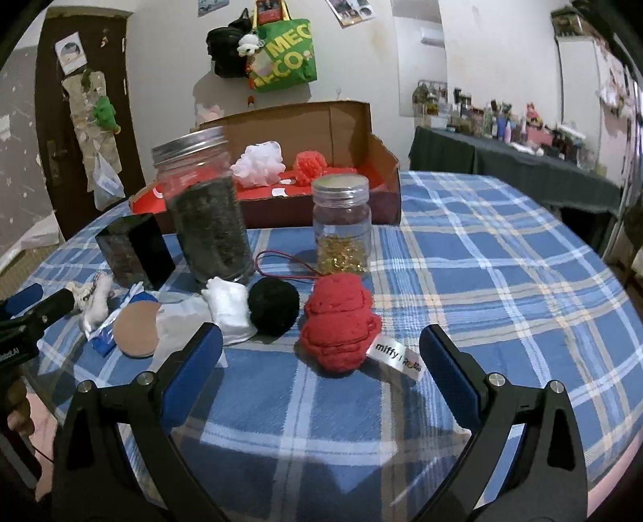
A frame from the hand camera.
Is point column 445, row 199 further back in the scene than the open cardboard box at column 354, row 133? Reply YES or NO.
NO
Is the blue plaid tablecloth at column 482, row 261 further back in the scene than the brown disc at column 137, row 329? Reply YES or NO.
YES
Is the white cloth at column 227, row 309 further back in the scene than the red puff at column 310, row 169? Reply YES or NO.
NO
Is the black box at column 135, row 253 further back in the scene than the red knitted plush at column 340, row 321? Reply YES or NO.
YES
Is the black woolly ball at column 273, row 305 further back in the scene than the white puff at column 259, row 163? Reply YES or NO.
NO
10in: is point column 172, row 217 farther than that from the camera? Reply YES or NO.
NO
